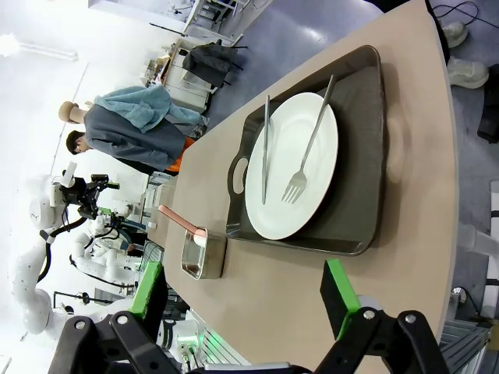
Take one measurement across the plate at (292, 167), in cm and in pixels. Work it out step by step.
Physical span ≈ 25.4 cm
Opposite edges: (269, 238), (314, 93)
Span in pixels = √((314 − 269)² + (238 − 93)²) = 152 px
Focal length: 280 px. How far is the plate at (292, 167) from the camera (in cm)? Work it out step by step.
Depth = focal length × physical span ÷ span in pixels = 280 × 25.4 ÷ 152 = 46.8 cm
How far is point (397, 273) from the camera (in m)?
0.272
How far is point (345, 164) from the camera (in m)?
0.375
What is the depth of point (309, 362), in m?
0.344
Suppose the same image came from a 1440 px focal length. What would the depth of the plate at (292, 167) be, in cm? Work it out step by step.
Depth = focal length × physical span ÷ span in pixels = 1440 × 25.4 ÷ 152 = 240.6 cm
